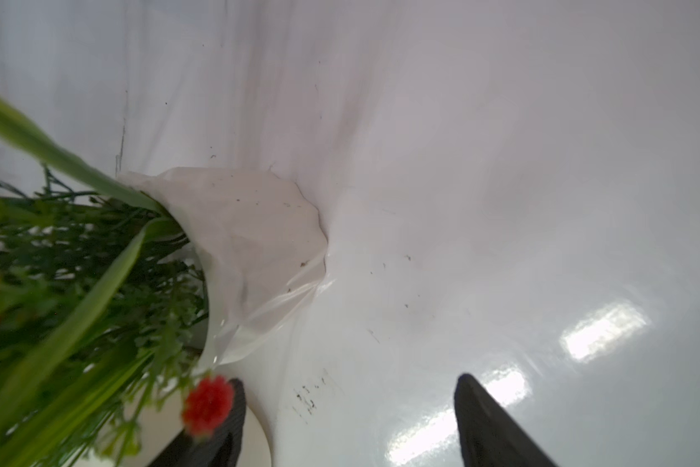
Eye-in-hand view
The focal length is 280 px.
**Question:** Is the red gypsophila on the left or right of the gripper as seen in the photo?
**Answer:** That's left.

